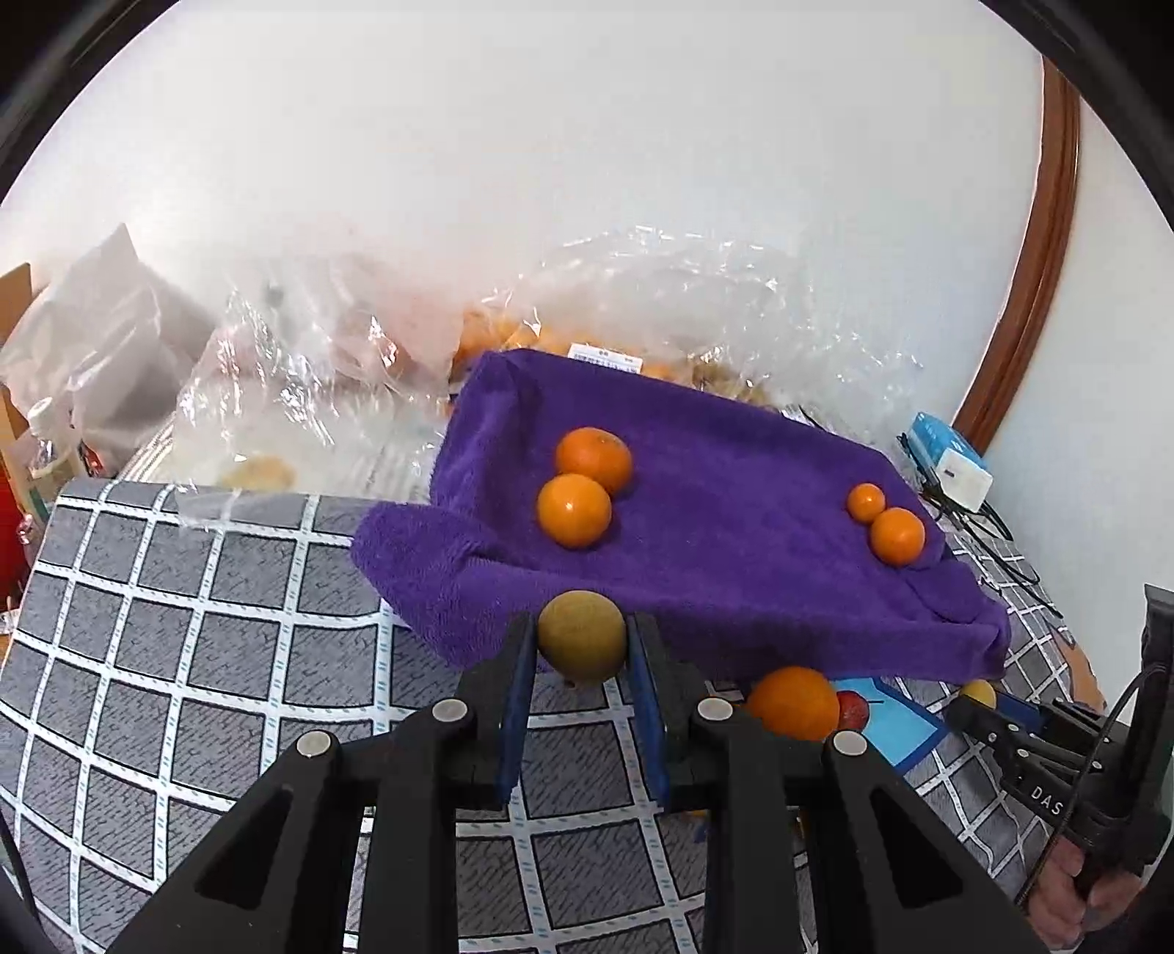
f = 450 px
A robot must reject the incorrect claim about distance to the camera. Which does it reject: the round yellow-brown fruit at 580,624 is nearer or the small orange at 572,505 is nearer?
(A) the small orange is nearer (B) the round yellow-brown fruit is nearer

A

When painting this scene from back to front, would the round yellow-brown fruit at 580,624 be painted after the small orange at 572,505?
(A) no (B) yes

B

